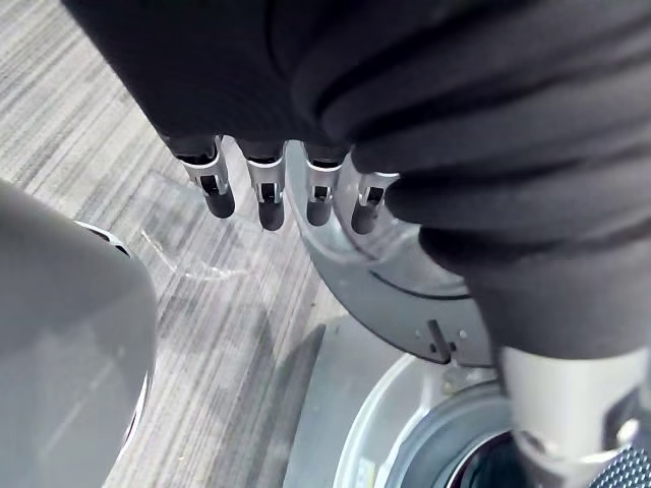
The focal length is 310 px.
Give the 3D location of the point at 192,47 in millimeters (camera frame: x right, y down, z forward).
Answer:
(-33, -48, 71)

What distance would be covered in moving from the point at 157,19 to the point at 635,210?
0.117m

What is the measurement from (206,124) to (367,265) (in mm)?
287

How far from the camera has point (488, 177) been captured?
0.244ft

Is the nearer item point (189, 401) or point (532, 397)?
point (532, 397)

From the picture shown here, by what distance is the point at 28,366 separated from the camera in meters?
0.178

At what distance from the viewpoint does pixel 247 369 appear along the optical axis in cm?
58.3

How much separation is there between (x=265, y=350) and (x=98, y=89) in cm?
58.8

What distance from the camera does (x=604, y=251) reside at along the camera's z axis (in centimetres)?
7.4

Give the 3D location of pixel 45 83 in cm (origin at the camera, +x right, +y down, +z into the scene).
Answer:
(-51.7, -30.5, 54.7)

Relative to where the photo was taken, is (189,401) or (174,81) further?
(189,401)

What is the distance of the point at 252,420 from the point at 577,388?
58.3 centimetres

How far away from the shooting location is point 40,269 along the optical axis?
18.7 cm

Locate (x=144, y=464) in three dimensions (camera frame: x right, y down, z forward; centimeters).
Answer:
(-30.1, 33.5, 49.1)

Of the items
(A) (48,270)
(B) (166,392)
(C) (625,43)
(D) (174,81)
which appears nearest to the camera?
(C) (625,43)

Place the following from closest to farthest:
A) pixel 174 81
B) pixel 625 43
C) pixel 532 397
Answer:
pixel 625 43 → pixel 174 81 → pixel 532 397

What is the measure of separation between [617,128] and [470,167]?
2.9 centimetres

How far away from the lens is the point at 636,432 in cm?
23.2

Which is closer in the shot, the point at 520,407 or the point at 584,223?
the point at 584,223

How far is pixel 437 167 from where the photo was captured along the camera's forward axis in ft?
0.256

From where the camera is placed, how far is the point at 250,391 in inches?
22.73

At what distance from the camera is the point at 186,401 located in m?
0.532

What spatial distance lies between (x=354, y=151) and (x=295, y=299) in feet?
1.928
